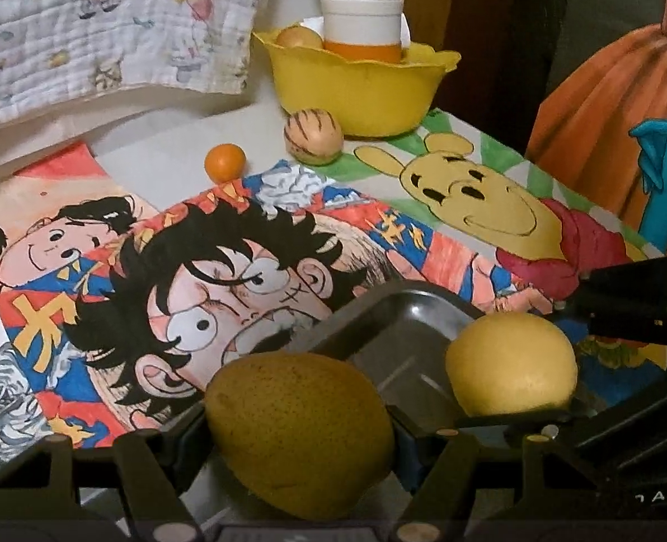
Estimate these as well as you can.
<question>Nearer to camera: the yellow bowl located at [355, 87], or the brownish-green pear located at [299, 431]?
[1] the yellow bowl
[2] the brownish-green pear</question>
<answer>2</answer>
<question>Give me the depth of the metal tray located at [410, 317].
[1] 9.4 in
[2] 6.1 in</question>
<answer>1</answer>
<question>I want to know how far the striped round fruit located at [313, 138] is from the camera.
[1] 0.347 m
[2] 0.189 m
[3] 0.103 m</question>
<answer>1</answer>
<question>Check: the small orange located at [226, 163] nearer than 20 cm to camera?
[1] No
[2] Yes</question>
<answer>1</answer>
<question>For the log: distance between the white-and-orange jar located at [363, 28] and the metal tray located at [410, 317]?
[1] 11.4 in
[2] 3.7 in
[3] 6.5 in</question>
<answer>1</answer>
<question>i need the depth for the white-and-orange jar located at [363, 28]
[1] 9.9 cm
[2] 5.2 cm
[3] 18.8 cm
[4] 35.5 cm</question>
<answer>4</answer>
